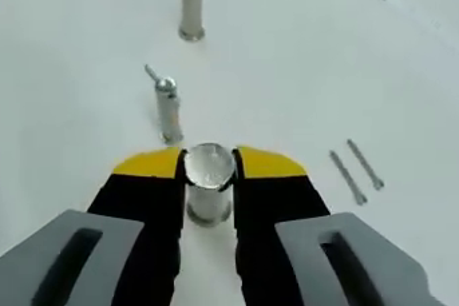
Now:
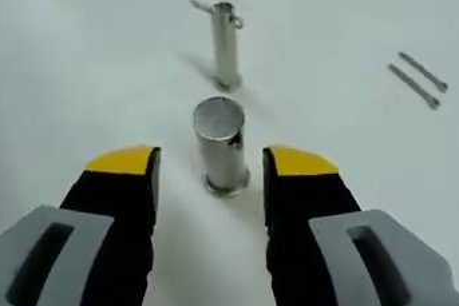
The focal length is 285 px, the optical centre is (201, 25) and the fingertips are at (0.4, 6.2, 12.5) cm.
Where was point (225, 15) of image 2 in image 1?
[166, 94]
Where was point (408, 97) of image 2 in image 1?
[340, 187]
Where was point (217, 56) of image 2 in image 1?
[160, 119]
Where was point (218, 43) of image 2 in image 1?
[160, 112]
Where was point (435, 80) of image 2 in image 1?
[373, 176]
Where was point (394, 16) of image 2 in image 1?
[359, 95]
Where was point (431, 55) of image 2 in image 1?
[381, 146]
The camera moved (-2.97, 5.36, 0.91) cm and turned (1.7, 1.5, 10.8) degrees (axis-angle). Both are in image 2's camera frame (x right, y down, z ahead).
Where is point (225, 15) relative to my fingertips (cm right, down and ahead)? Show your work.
In image 1: (166, 94)
Lens distortion: small
Without the rotation = (166, 94) rotated by (-1.7, -1.5, -10.8) degrees = (173, 109)
Disparity in y = 109 - 15 = 94 px
Pixels from centre = 109 - 25 = 84 px
Depth = (focal length * move down - pixels from centre * move ahead) / disparity = (285 * 5.36 - 84 * 0.91) / 94 = (1527.6 - 76.44) / 94 = 1451.16 / 94 = 15.4 cm
Right of the camera = (x - centre x) * depth / focal length = (225 - 201) * 15.4 / 285 = 1.3 cm
Down from the camera = (y - centre y) * depth / focal length = (15 - 25) * 15.4 / 285 = -0.5 cm
Offset = (right, down, depth) - fingertips = (1.3, -0.5, 15.4) - (0.4, 6.2, 12.5) = (0.9, -6.7, 2.9) cm
Between the fingers? no
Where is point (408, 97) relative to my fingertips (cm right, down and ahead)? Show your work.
In image 1: (340, 187)
Lens distortion: too large to triangulate
Depth ~ 15.8 cm
Right of the camera ~ 14.7 cm
Down from the camera ~ 5.1 cm
Offset = (right, down, depth) - fingertips = (14.7, 5.1, 15.8) - (0.4, 6.2, 12.5) = (14.3, -1.1, 3.3) cm
Between the fingers? no
